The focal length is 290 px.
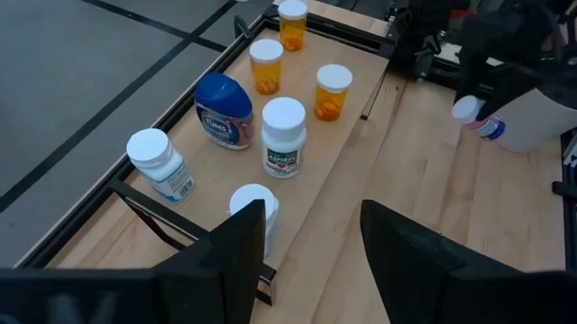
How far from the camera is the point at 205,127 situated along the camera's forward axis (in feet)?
1.196

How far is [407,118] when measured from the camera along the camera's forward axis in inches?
24.47

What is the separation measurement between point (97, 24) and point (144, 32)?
36.4 centimetres

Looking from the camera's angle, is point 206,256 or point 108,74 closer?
point 206,256

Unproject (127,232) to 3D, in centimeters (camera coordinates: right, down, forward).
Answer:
(-25.8, 10.8, 46.0)

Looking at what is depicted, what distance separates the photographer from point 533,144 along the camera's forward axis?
21.95 inches

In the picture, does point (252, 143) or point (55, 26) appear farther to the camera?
point (55, 26)

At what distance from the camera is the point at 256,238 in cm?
8.7

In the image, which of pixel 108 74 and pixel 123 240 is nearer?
pixel 123 240

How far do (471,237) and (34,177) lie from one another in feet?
5.961

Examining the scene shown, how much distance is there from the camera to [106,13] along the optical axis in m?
2.168

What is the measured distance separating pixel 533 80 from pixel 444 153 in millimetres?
240

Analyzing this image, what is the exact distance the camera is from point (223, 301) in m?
0.059

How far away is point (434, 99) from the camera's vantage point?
65.7 centimetres

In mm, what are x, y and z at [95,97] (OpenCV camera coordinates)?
(-1155, -398, 1711)

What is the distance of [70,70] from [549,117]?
91.48 inches

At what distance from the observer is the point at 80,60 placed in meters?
1.878
